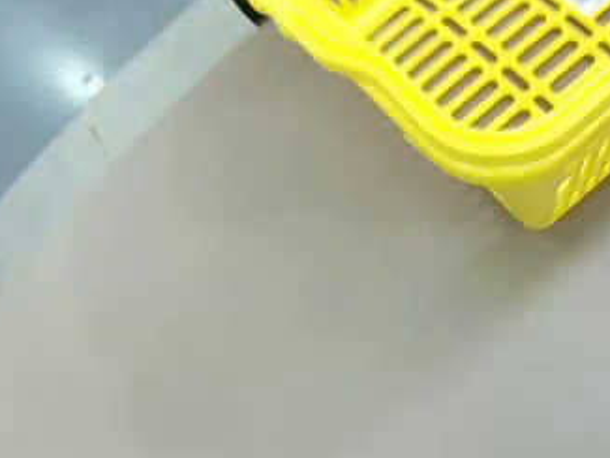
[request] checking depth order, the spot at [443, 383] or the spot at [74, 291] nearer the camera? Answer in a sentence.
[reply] Looking at the spot at [443, 383] and the spot at [74, 291], the camera sits closer to the spot at [443, 383].
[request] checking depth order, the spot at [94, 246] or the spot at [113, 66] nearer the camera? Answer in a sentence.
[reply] Looking at the spot at [94, 246] and the spot at [113, 66], the camera sits closer to the spot at [94, 246].
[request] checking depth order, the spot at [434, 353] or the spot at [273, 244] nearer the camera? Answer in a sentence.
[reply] Looking at the spot at [434, 353] and the spot at [273, 244], the camera sits closer to the spot at [434, 353].
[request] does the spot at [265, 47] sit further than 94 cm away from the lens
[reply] No.
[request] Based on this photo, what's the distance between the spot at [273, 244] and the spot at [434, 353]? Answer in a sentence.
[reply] Measured point to point, the spot at [273, 244] and the spot at [434, 353] are 12.1 cm apart.
